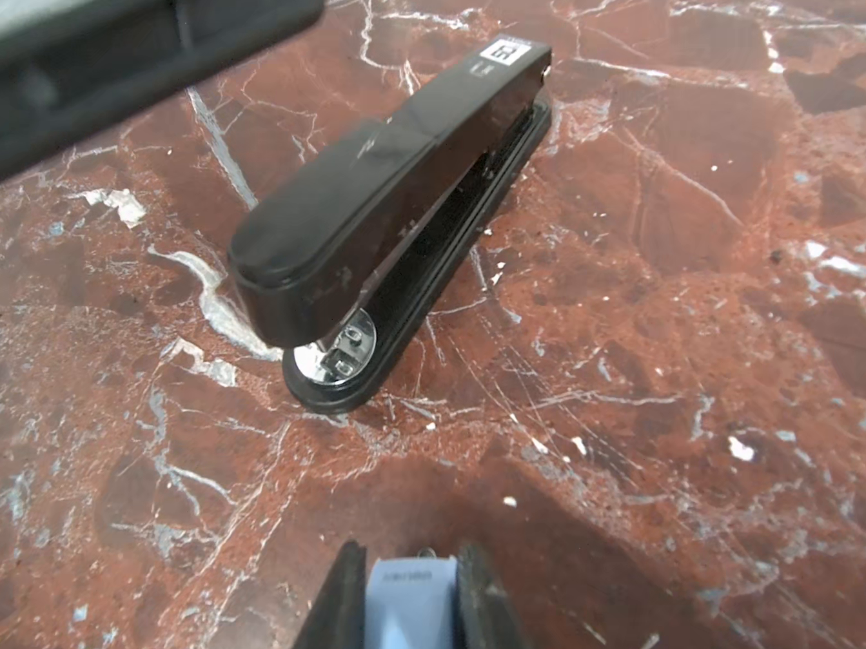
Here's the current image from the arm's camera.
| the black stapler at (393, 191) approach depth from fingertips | 5.2 centimetres. |
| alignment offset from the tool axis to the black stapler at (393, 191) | 0.2 centimetres left, then 6.3 centimetres up. |
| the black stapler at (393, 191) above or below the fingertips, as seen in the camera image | Above. |
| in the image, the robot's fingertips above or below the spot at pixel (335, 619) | Above. |
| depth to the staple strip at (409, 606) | 8.3 centimetres. |
